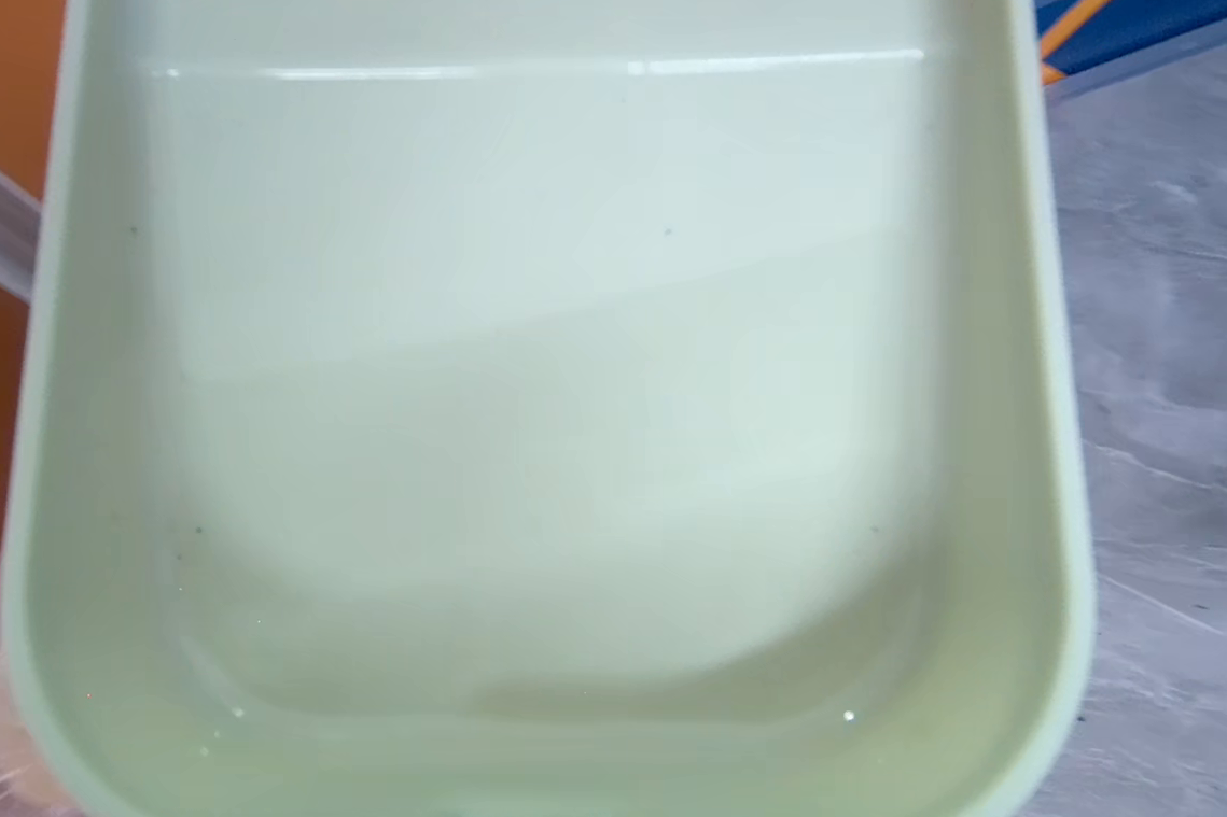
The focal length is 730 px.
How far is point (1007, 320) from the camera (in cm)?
9.0
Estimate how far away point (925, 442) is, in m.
0.101
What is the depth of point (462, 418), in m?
0.112
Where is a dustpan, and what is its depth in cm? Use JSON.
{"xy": [548, 547], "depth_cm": 10.8}
